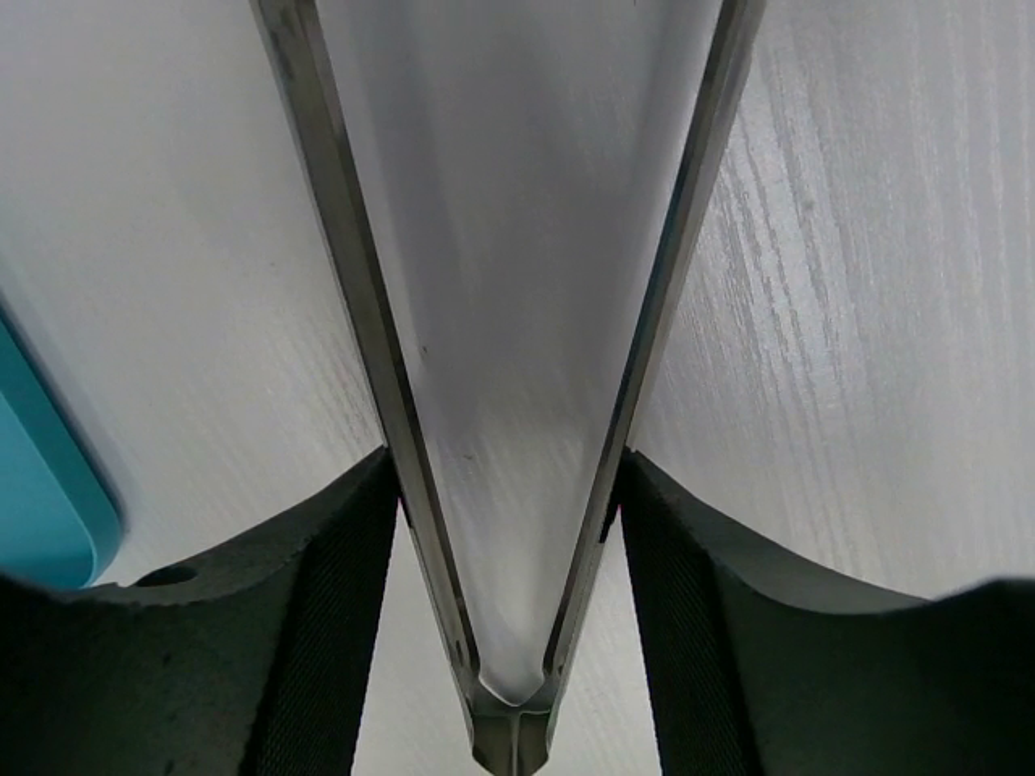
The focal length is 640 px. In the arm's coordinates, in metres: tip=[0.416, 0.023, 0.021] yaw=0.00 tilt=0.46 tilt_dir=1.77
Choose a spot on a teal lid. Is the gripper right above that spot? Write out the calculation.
Teal lid: at (59, 521)
Spot straight below the gripper: (510, 451)
Gap right in the image ≈ -0.128 m
Gap up in the image ≈ -0.030 m
Image right, in the arm's axes = (cos(yaw), sin(yaw)) = (cos(0.00), sin(0.00)) = (1.000, 0.000)
Image up, in the arm's axes = (-sin(yaw), cos(yaw)) = (0.000, 1.000)
Move = gap right × image right + gap up × image up = -0.128 × (1.000, 0.000) + (-0.030) × (0.000, 1.000) = (-0.128, -0.030) m
Goal = tip + move = (0.416, 0.023) + (-0.128, -0.030) = (0.288, -0.007) m
Distance to move = √((-0.128)² + (-0.030)²) = 0.131 m
Lined up (within 0.02 m)? 0.131 ≥ 0.02, so no
